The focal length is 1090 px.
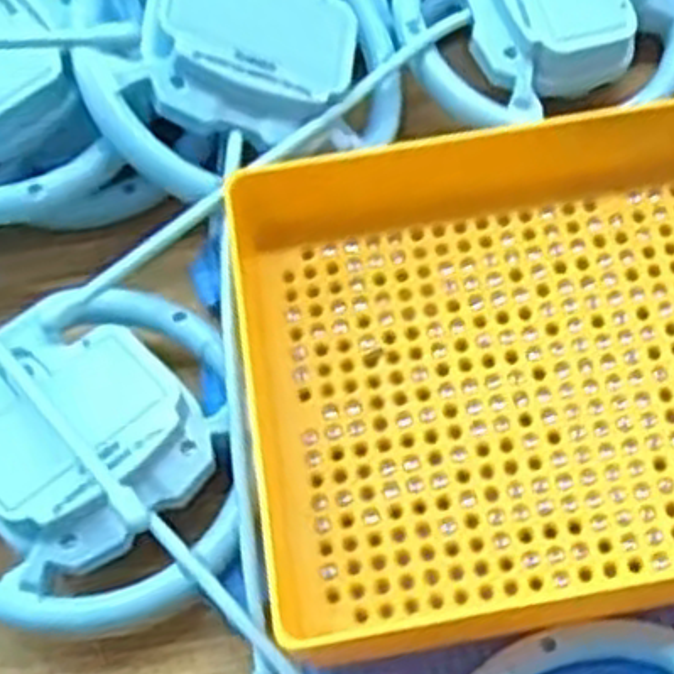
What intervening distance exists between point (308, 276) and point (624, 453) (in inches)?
4.50

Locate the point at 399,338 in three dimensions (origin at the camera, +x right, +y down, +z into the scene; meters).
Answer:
(0.019, 0.001, 0.334)

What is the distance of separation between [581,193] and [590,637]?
0.14 meters

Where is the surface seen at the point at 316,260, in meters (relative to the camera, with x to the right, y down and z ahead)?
(-0.006, -0.024, 0.353)

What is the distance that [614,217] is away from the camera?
34.6 cm

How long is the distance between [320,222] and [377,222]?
0.060ft

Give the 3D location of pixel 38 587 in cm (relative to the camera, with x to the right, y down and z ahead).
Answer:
(-8.2, 6.9, 30.5)

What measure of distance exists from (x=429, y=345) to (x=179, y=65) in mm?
113

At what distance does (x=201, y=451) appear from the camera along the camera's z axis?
1.047 ft

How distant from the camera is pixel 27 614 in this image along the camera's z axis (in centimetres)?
30.3

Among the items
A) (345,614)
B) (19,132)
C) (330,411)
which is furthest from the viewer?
(19,132)

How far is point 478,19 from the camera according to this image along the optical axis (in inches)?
14.95

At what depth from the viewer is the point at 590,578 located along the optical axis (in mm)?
289

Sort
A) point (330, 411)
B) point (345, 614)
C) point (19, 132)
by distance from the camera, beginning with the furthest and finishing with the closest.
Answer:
point (19, 132), point (330, 411), point (345, 614)

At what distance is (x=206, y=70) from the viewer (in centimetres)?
34.7

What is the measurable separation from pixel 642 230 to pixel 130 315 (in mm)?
161

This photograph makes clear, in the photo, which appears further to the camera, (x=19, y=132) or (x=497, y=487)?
(x=19, y=132)

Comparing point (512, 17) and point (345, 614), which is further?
point (512, 17)

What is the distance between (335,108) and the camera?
14.25 inches

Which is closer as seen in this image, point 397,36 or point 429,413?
point 429,413

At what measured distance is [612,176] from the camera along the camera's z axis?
343 millimetres

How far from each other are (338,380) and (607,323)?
3.28 inches

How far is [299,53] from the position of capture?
1.170ft
